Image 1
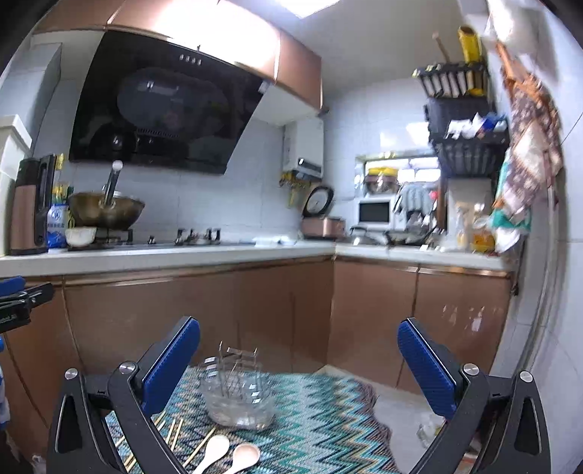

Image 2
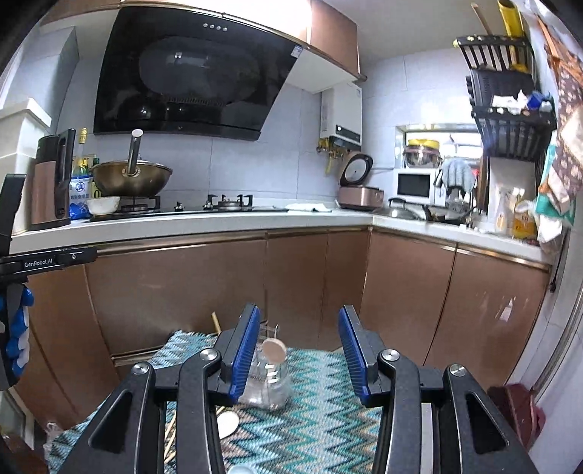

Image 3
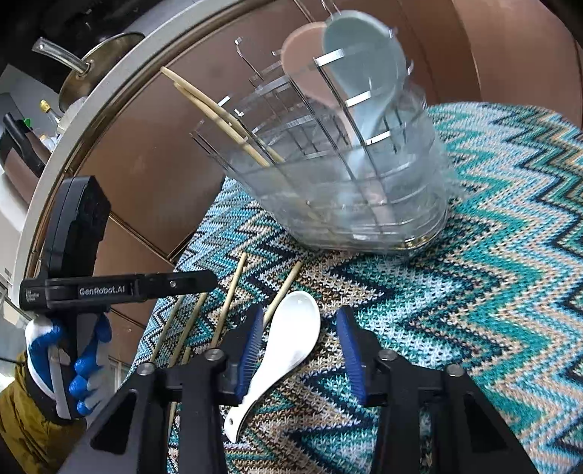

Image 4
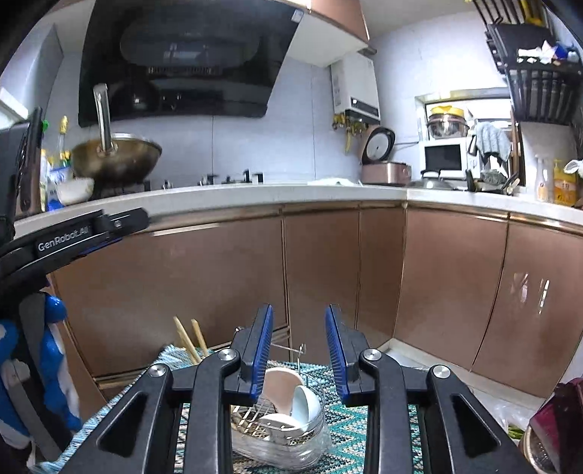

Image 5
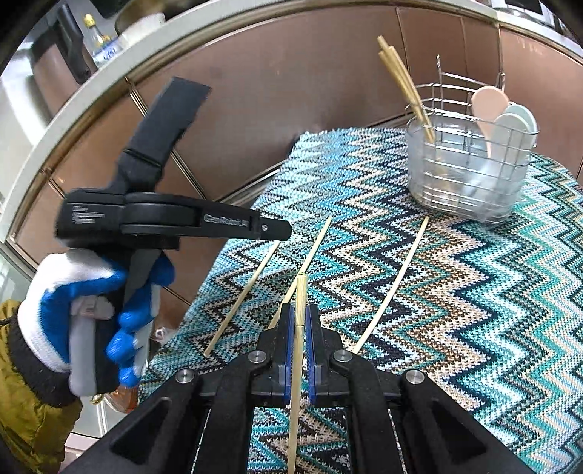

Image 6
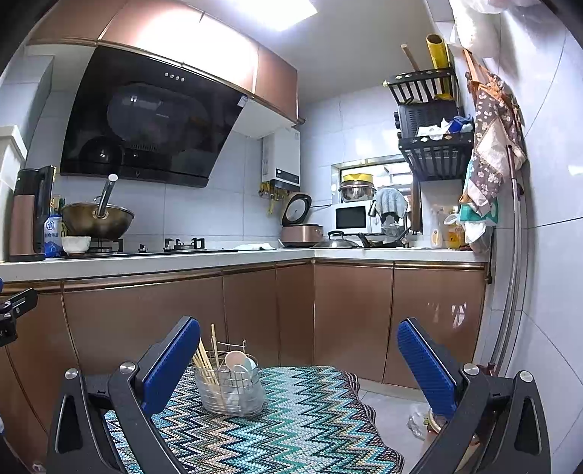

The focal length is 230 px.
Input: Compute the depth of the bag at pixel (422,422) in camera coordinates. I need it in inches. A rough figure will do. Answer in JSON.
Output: {"value_in": 25}
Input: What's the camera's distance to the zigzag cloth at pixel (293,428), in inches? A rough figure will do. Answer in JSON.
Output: {"value_in": 14}
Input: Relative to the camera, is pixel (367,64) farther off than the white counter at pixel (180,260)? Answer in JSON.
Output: {"value": true}
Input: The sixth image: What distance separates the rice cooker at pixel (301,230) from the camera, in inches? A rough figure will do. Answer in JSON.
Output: {"value_in": 66}
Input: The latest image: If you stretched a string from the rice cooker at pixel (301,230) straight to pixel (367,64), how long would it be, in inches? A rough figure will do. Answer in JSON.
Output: {"value_in": 56}
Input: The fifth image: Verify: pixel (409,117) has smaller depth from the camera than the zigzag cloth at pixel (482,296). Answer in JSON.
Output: {"value": false}
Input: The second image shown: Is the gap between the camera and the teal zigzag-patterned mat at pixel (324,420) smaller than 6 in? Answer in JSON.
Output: {"value": false}
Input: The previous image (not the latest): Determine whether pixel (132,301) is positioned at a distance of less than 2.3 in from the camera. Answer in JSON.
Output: {"value": false}
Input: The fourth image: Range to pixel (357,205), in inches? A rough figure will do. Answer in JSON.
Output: {"value_in": 28}
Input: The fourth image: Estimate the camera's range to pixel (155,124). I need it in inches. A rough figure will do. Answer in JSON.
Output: {"value_in": 32}
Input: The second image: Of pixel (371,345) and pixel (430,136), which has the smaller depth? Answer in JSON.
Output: {"value": "pixel (371,345)"}
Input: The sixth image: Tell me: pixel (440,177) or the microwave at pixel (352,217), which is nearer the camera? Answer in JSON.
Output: {"value": "pixel (440,177)"}
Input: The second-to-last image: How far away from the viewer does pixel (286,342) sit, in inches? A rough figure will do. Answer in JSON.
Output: {"value_in": 3}
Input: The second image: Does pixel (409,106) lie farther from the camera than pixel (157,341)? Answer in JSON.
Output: {"value": true}
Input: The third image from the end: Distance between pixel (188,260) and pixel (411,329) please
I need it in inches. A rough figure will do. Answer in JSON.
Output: {"value_in": 38}
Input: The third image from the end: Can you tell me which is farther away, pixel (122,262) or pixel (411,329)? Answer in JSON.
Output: {"value": "pixel (411,329)"}
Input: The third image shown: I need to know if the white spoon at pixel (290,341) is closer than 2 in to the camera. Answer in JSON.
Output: {"value": false}
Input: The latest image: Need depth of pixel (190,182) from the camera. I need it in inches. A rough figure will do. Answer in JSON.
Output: {"value_in": 49}
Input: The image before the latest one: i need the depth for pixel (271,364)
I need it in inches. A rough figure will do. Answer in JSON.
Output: {"value_in": 3}
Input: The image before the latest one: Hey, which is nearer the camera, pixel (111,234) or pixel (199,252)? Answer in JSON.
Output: {"value": "pixel (111,234)"}
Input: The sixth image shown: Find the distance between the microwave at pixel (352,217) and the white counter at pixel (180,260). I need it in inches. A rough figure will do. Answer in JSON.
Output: {"value_in": 52}
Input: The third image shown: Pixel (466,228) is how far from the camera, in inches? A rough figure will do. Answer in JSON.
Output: {"value_in": 5}
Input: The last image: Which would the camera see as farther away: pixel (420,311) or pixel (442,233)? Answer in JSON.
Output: {"value": "pixel (442,233)"}
